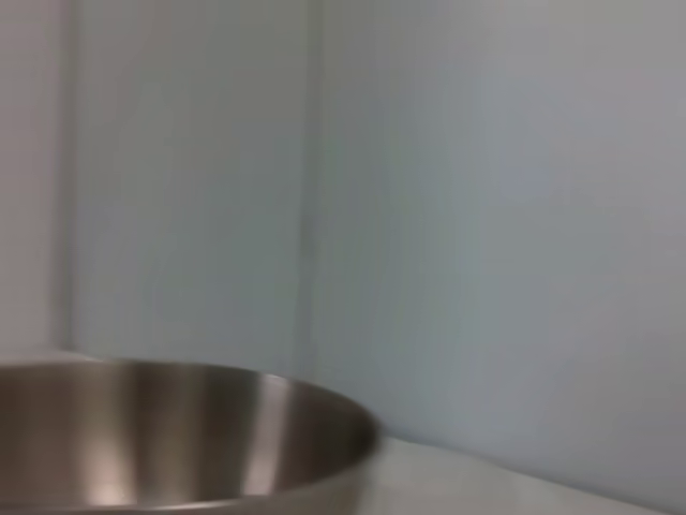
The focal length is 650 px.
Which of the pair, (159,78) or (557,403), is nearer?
(557,403)

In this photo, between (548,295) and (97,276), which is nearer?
(548,295)

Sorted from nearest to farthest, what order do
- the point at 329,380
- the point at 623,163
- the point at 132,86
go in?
the point at 623,163, the point at 329,380, the point at 132,86

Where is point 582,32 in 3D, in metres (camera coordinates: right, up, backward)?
(0.179, 0.174, -0.505)

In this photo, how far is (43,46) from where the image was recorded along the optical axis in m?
0.83

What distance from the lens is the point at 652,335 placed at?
1.615ft

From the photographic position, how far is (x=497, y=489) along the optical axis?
491mm

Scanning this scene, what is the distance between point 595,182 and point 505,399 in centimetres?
19.4

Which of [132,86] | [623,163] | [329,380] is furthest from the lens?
[132,86]

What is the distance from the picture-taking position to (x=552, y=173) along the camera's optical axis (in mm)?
525

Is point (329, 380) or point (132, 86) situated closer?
point (329, 380)

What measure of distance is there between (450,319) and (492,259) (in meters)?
0.07

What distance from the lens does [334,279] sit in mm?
644

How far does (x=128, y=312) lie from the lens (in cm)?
79.0

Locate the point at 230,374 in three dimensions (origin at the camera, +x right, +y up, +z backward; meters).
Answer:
(-0.071, -0.069, -0.387)

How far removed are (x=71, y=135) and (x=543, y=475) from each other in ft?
2.19

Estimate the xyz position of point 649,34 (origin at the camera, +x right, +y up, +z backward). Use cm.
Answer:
(21.9, 16.5, -48.1)

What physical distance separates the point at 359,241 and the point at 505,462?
0.24m

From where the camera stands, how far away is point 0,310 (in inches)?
32.87

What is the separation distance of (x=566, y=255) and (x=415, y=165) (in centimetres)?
15.5

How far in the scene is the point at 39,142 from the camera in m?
0.84

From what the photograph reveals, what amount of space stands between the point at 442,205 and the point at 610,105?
156mm

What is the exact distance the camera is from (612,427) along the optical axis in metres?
0.51
